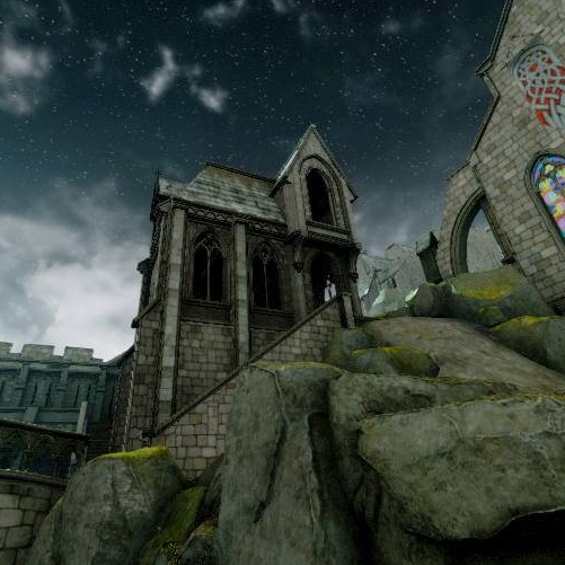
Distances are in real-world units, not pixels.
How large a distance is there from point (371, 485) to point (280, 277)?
50.1 feet

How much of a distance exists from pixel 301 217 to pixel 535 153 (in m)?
11.7

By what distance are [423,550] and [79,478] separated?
23.5 ft

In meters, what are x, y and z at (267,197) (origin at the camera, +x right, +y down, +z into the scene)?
(-1.04, -5.64, 23.57)

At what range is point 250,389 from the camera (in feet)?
23.3

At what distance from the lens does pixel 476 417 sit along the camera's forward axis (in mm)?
4158

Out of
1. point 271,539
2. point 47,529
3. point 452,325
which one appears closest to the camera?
point 271,539

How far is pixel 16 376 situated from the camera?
2709 centimetres

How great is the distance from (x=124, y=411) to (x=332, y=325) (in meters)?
12.0

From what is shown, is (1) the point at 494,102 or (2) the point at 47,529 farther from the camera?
(1) the point at 494,102

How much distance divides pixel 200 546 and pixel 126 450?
771 cm

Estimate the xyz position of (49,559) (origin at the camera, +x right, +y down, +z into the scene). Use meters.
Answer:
(-4.77, 5.62, 7.26)

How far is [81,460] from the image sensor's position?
983 cm

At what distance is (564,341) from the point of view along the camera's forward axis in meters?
12.7

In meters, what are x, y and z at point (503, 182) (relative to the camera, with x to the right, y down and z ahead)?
(11.50, -5.33, 19.57)

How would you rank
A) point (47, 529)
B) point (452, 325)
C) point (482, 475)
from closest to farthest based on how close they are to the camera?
point (482, 475)
point (47, 529)
point (452, 325)

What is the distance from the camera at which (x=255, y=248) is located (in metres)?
20.0

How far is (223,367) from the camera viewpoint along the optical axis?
51.7 feet

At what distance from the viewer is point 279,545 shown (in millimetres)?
5325

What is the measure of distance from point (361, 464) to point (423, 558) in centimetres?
115

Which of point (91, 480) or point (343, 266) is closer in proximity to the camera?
point (91, 480)

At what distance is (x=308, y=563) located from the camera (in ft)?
16.2
